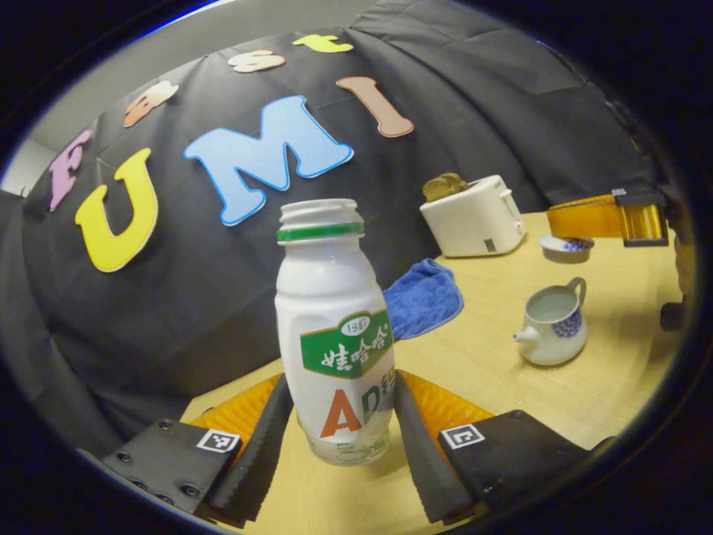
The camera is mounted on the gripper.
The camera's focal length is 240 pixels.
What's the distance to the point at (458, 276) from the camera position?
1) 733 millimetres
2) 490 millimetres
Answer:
2)
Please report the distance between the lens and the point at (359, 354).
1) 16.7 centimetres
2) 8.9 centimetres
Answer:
2)
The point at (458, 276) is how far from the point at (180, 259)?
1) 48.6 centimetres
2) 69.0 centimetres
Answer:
2)
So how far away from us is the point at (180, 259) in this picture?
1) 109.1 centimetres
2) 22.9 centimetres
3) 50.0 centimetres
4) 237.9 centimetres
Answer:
3)
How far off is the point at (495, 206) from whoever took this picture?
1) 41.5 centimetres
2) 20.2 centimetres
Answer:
1)
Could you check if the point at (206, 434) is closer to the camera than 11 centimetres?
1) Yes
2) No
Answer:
1)
